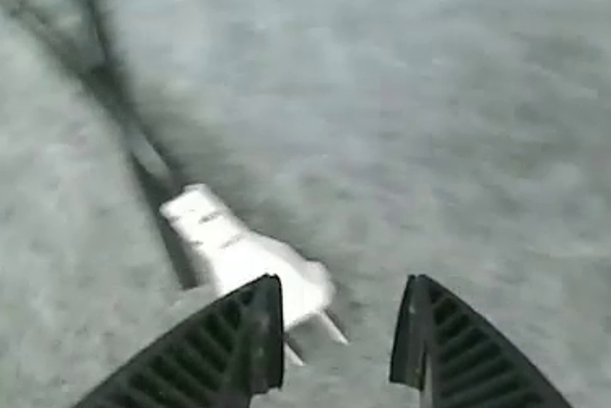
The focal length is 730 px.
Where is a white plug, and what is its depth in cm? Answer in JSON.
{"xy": [236, 256], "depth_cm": 16.5}
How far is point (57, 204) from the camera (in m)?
0.169
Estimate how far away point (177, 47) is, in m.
0.156
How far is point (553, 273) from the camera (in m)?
0.179
